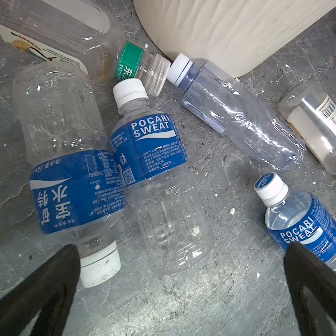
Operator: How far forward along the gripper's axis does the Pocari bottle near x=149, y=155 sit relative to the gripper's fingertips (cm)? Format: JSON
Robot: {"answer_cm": 8.6}
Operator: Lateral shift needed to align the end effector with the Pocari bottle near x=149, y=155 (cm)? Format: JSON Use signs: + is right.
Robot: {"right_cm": -2.5}
